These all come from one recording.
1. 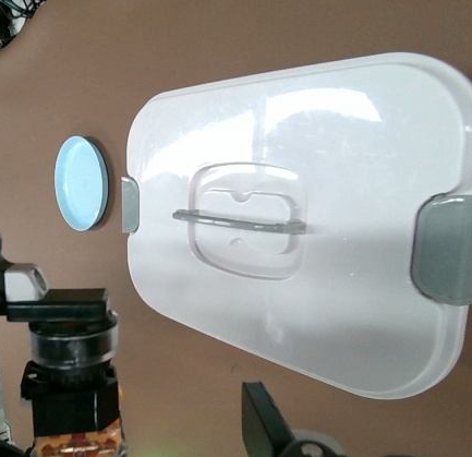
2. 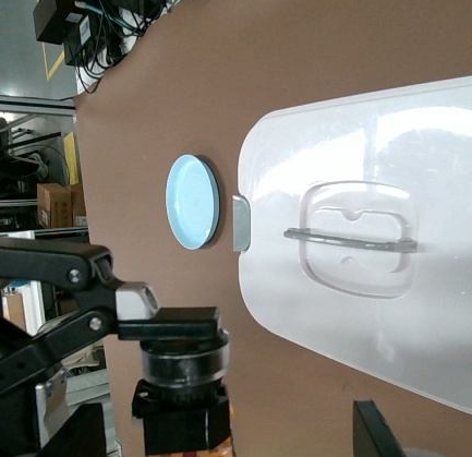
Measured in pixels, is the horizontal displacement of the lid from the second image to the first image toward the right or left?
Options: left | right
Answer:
left
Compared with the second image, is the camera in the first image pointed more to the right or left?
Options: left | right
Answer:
right
